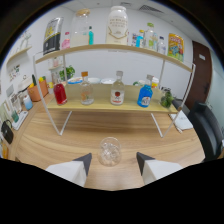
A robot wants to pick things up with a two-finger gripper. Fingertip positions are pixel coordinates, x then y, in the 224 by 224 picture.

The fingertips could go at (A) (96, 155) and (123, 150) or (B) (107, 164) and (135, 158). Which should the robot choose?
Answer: A

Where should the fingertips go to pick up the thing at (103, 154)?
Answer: [[95, 151], [123, 153]]

